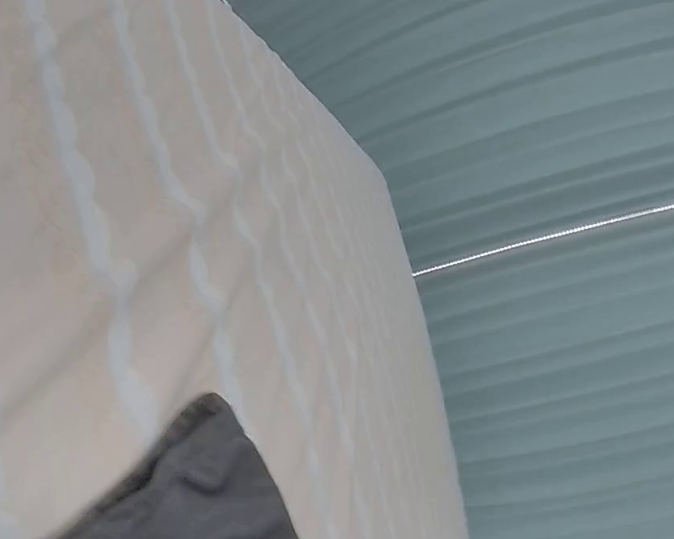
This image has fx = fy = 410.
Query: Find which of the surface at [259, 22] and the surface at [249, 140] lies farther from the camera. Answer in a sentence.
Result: For the surface at [259, 22] versus the surface at [249, 140], the deeper object is the surface at [259, 22].
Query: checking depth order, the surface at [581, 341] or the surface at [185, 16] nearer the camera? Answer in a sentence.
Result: Of the surface at [581, 341] and the surface at [185, 16], the shallower in depth is the surface at [185, 16].
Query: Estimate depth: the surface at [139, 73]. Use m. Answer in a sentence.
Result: From where the picture was taken, the surface at [139, 73] is about 0.25 m away.
